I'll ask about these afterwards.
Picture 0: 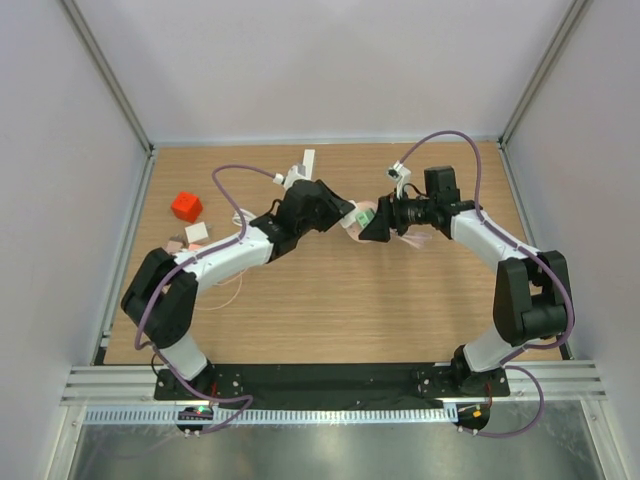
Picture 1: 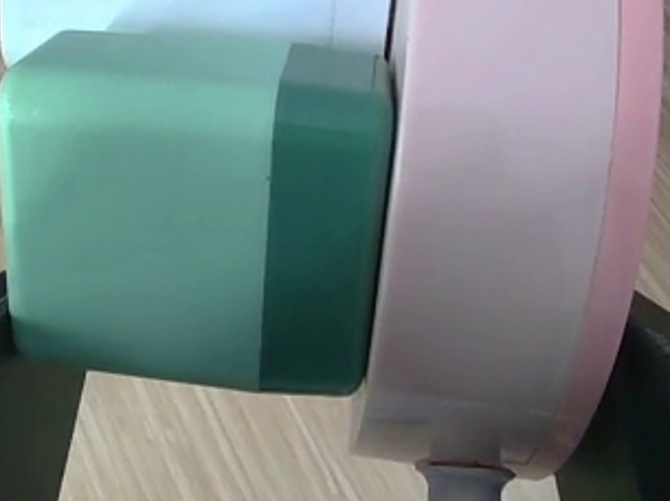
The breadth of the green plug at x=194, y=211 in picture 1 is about 0.045 meters.
